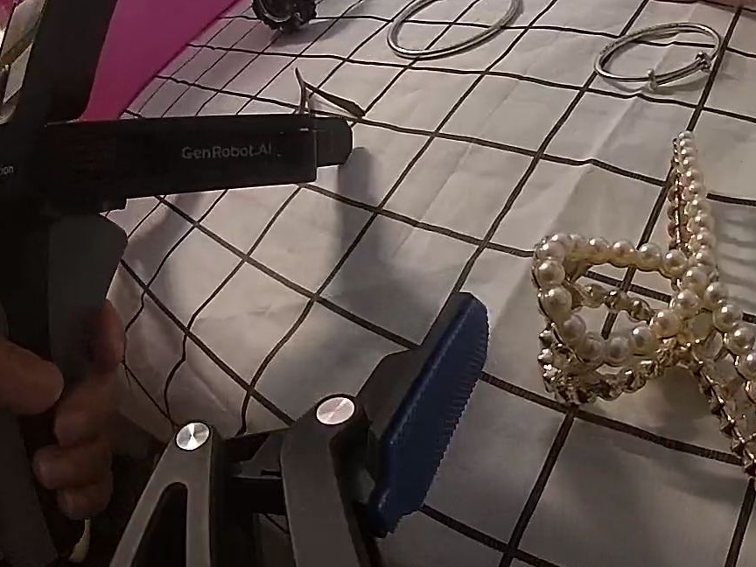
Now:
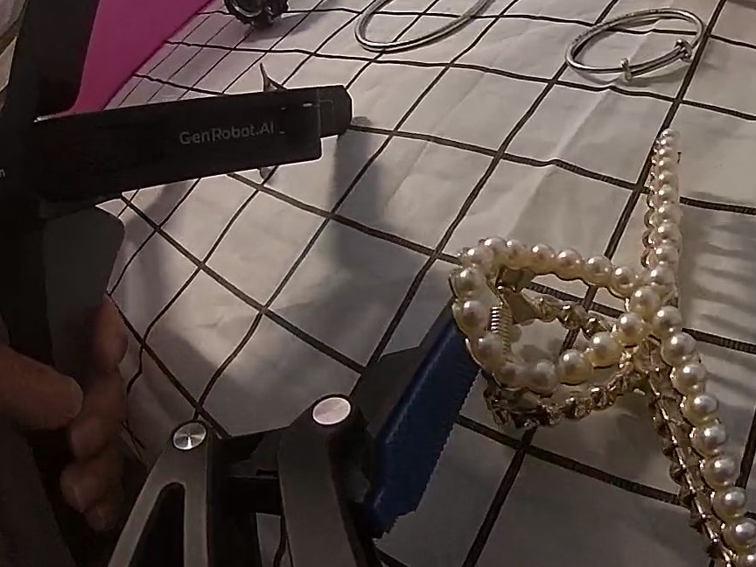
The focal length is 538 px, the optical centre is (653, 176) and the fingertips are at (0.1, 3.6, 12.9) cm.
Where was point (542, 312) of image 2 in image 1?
[591, 298]
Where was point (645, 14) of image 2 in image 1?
[666, 27]
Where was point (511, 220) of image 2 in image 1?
[553, 213]
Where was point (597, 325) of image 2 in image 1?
[641, 306]
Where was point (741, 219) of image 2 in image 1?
out of view
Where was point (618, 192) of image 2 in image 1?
[649, 188]
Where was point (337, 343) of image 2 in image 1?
[394, 326]
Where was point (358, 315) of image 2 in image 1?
[411, 301]
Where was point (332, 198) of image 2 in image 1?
[379, 194]
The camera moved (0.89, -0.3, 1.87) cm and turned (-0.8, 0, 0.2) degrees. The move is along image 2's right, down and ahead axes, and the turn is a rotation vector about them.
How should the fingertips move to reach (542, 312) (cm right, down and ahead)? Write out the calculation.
In image 1: (591, 298)
Lens distortion: small
With the camera's turn undone = (591, 298) rotated by (0.8, 0, -0.2) degrees = (592, 290)
Parallax in x = 592 - 542 = 50 px
Pixels from centre = 592 - 653 = -61 px
Depth = (focal length × move right - pixels from centre × move ahead) / parallax = (538 × 0.89 - (-61) × 1.87) / 50 = (478.82 - (-114.07)) / 50 = 592.89 / 50 = 11.9 cm
Right of the camera = (x - centre x) × depth / focal length = (542 - 653) × 11.9 / 538 = -2.5 cm
Down from the camera = (y - centre y) × depth / focal length = (312 - 176) × 11.9 / 538 = 3.0 cm
Offset = (right, down, depth) - fingertips = (-2.5, 3.0, 11.9) - (0.1, 3.6, 12.9) = (-2.6, -0.6, -1.0) cm
Is that point where the fingertips would close? maybe
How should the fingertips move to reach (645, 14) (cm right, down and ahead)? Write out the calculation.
In image 1: (666, 27)
Lens distortion: small
With the camera's turn undone = (666, 27) rotated by (0.8, 0, -0.2) degrees = (666, 19)
Parallax in x = 666 - 645 = 21 px
Pixels from centre = 666 - 653 = 13 px
Depth = (focal length × move right - pixels from centre × move ahead) / parallax = (538 × 0.89 - 13 × 1.87) / 21 = (478.82 - 24.31) / 21 = 454.51 / 21 = 21.6 cm
Right of the camera ≈ -0.3 cm
Down from the camera ≈ -6.7 cm
Offset = (right, down, depth) - fingertips = (-0.3, -6.7, 21.6) - (0.1, 3.6, 12.9) = (-0.4, -10.3, 8.7) cm
Is that point where the fingertips would close? no
